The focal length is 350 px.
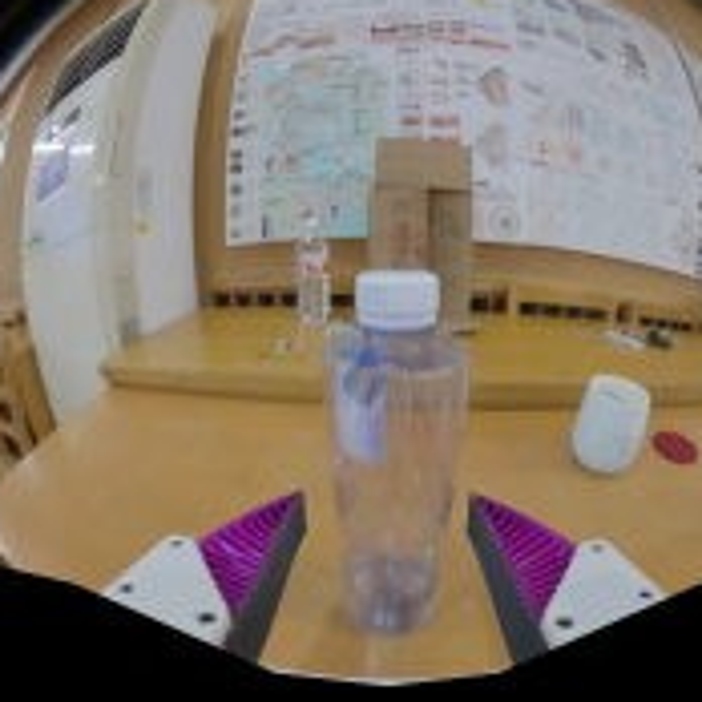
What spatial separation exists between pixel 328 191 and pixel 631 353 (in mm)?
842

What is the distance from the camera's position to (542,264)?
854 mm

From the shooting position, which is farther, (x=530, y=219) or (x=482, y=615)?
(x=530, y=219)

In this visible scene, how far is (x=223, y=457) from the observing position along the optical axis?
0.39 m

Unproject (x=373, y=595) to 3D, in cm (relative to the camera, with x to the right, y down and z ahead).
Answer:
(0.9, 13.8, 16.6)

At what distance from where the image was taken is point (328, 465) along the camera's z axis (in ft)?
1.25

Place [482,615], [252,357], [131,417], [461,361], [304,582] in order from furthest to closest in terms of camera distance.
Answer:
[252,357]
[131,417]
[304,582]
[482,615]
[461,361]

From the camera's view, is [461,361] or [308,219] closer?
[461,361]

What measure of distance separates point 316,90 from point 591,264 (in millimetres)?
929

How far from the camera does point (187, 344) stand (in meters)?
0.66

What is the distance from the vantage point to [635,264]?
0.79 metres

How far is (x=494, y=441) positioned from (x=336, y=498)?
321 millimetres

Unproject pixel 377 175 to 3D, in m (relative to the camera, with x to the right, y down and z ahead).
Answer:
(0.046, -0.357, 0.654)

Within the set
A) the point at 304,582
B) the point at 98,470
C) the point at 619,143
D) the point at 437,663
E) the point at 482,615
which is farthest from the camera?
the point at 619,143

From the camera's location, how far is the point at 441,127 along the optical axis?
2.543 feet

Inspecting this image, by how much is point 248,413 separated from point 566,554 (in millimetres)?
468

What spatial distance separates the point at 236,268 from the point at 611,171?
1156mm

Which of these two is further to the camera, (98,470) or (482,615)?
(98,470)

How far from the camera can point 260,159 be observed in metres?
0.87

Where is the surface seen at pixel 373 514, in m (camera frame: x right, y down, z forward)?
(0.008, 0.071, 0.142)

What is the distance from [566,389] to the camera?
45.4 cm

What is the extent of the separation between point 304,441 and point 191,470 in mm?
147

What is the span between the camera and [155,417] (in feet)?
1.58
